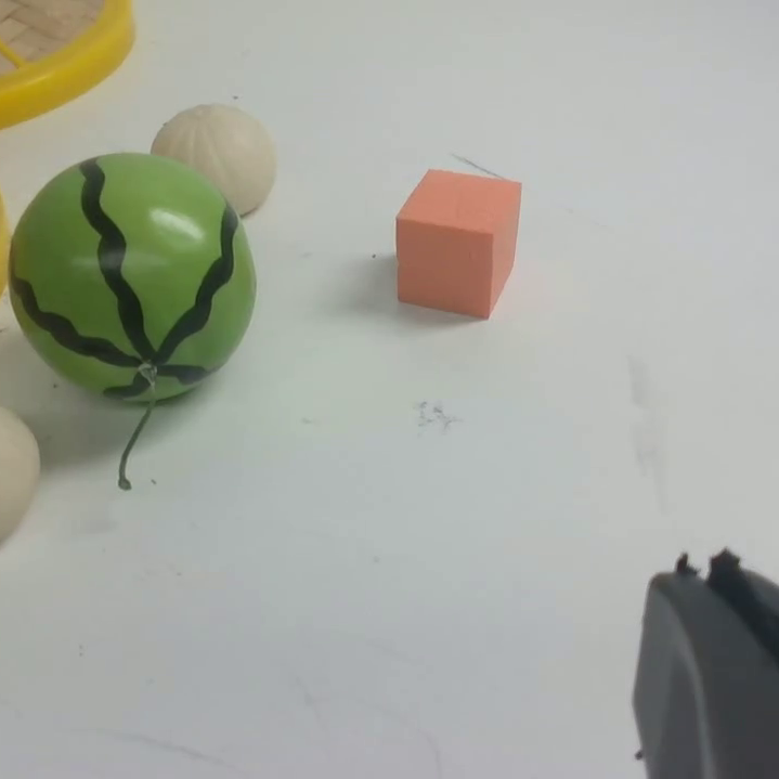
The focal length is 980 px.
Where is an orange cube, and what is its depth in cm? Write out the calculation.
Location: (456, 218)
Edge pixels: (445, 310), (464, 174)
Size in the image = √((464 − 445)² + (310 − 174)²) = 137 px
True size ≈ 4.7 cm
Depth = focal length × true size ÷ size in the image = 980 × 4.7 ÷ 137 = 33.6 cm
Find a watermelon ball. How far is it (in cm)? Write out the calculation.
Location: (134, 277)
Edge pixels: (65, 171), (199, 383)
Size in the image = √((199 − 65)² + (383 − 171)²) = 251 px
True size ≈ 7.2 cm
Depth = focal length × true size ÷ size in the image = 980 × 7.2 ÷ 251 = 28.1 cm
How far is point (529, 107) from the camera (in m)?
0.443
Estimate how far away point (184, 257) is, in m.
0.278
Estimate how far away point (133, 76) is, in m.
0.509
